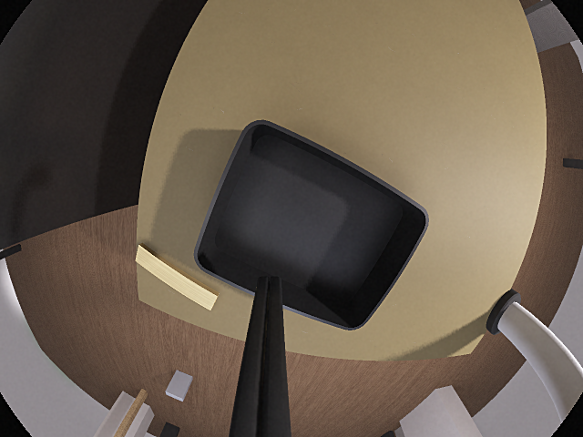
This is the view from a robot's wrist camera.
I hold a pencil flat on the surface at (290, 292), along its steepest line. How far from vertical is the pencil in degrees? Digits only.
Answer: 0
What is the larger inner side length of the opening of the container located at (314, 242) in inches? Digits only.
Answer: 6
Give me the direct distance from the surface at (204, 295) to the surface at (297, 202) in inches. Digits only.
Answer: 5
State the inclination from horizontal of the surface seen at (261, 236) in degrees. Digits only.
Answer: 0
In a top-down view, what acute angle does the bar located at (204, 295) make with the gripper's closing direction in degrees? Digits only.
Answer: 29
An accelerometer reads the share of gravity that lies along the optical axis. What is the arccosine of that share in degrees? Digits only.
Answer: 12
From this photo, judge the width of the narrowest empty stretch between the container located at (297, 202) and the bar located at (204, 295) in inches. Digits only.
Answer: 2
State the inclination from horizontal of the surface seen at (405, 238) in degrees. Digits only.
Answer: 90
